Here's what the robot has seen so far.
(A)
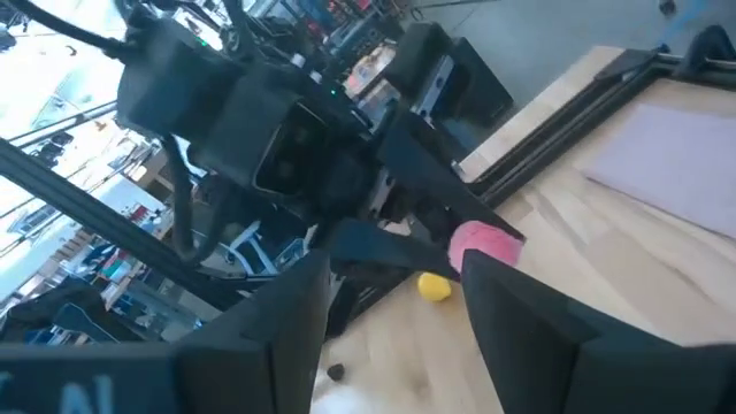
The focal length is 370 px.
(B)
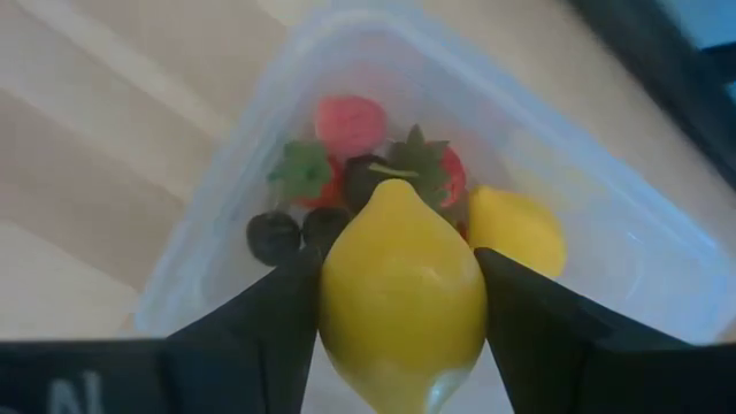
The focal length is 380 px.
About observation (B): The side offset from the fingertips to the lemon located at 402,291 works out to 0.3 cm left.
